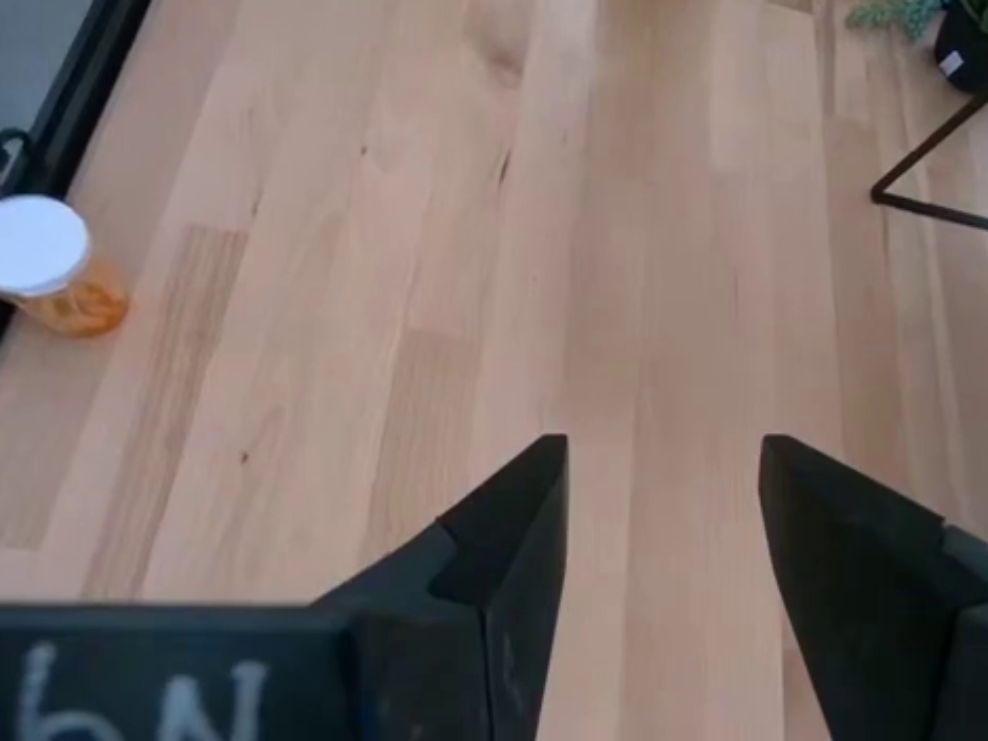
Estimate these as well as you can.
which direction should the robot hand go, and how much, to face the white cap at x=24, y=238 straight on
Use centimetres.

25.7 centimetres left / 0.0 centimetres up

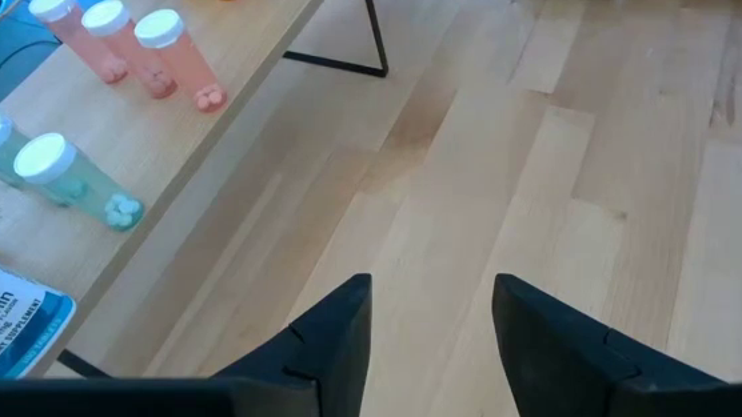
which direction should the robot hand go, and how much, to face the white cap at x=48, y=153 straight on
Use centimetres.

17.8 centimetres left / 1.7 centimetres up

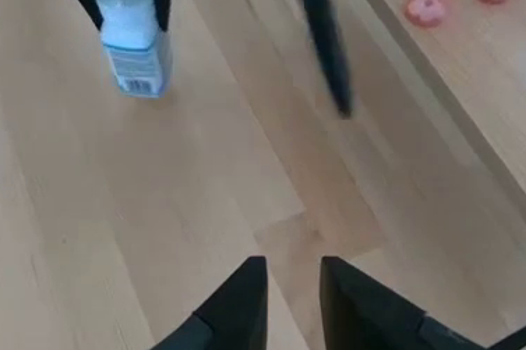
which direction should the robot hand go, and how much, to face the bottle at x=131, y=35 straight on
Use centimetres.

8.8 centimetres left / 5.2 centimetres up

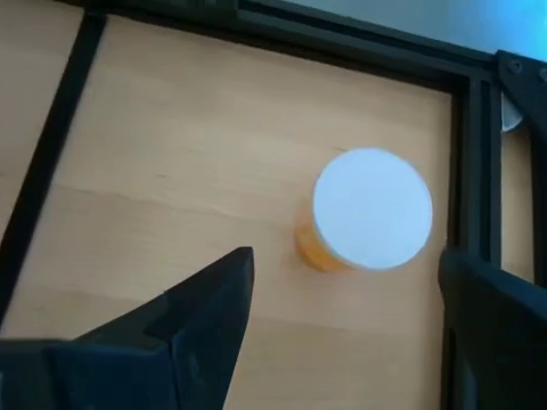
which direction should the robot hand go, and how much, to face the white cap at x=373, y=199 straight on
Use centimetres.

1.2 centimetres right / 0.9 centimetres up

